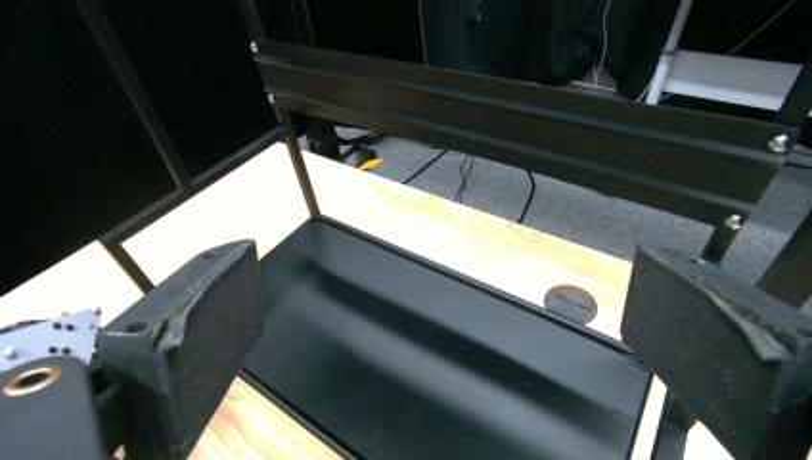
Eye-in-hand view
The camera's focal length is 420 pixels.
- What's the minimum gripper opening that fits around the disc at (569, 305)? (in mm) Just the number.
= 43
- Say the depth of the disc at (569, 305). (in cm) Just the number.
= 37.2
